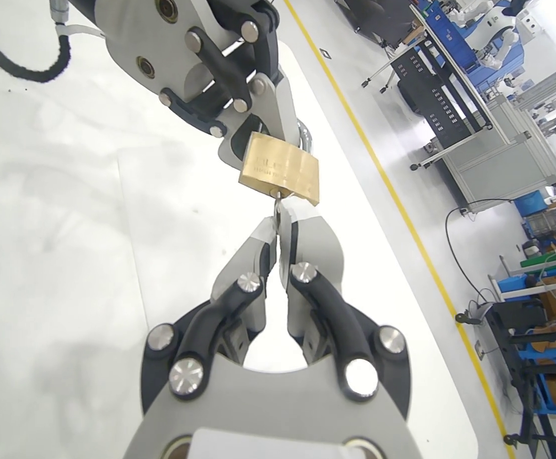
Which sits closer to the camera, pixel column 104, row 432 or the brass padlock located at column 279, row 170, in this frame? brass padlock located at column 279, row 170
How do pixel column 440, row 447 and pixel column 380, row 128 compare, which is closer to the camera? pixel column 440, row 447
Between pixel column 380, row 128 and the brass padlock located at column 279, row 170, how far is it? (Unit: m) 2.756
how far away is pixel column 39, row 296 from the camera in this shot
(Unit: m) 0.197
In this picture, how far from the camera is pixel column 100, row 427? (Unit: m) 0.192
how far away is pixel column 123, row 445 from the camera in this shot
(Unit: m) 0.197
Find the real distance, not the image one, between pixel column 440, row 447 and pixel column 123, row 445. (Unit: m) 0.481
